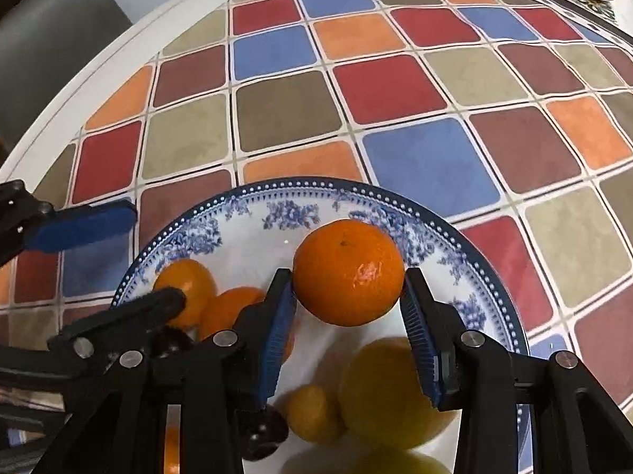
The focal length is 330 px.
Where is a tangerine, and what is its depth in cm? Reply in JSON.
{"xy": [349, 272], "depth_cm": 9.9}
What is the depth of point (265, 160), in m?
0.20
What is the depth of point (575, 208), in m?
0.17
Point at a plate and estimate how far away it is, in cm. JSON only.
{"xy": [258, 211], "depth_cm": 16.7}
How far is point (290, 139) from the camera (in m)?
0.20
